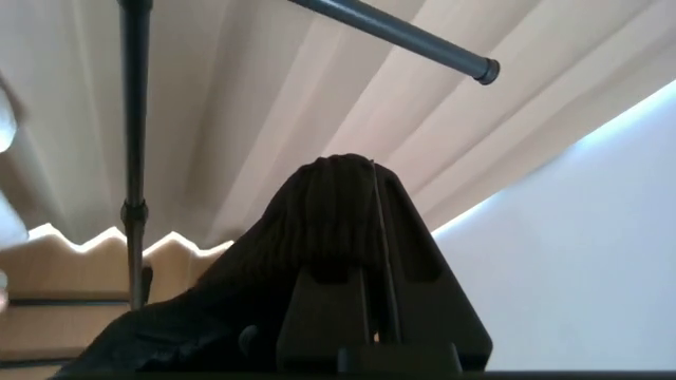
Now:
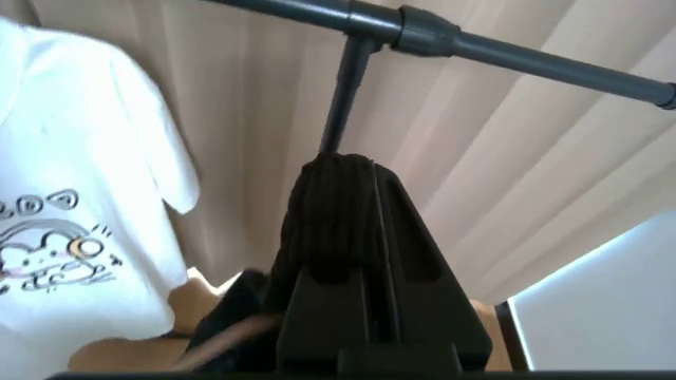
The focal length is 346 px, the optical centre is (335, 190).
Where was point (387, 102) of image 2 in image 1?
[256, 50]
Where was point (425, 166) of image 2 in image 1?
[304, 125]
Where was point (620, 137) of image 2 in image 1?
[481, 113]
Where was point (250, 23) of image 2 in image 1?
out of view
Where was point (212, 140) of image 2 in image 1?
[41, 71]
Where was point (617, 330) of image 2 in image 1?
[467, 283]
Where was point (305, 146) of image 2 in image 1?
[165, 90]
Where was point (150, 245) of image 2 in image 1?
out of view
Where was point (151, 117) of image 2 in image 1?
out of view
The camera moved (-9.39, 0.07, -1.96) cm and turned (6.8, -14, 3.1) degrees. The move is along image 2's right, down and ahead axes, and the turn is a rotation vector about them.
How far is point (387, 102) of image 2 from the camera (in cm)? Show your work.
In image 1: (256, 50)
Lens distortion: small
With the camera's turn undone = (256, 50) rotated by (-6.8, 14, -3.1) degrees = (337, 101)
Disparity in x = 337 - 387 = -50 px
Pixels from centre = 337 - 335 = 2 px
Depth = (focal length * move right - pixels from centre * move ahead) / disparity = (346 * (-9.39) - 2 * (-1.96)) / (-50) = (-3248.94 - (-3.92)) / (-50) = -3245.02 / (-50) = 64.9 cm
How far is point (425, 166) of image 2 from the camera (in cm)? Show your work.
In image 1: (304, 125)
Lens distortion: small
With the camera's turn undone = (304, 125) rotated by (-6.8, 14, -3.1) degrees = (387, 166)
Disparity in x = 387 - 425 = -38 px
Pixels from centre = 387 - 335 = 52 px
Depth = (focal length * move right - pixels from centre * move ahead) / disparity = (346 * (-9.39) - 52 * (-1.96)) / (-38) = (-3248.94 - (-101.92)) / (-38) = -3147.02 / (-38) = 82.8 cm
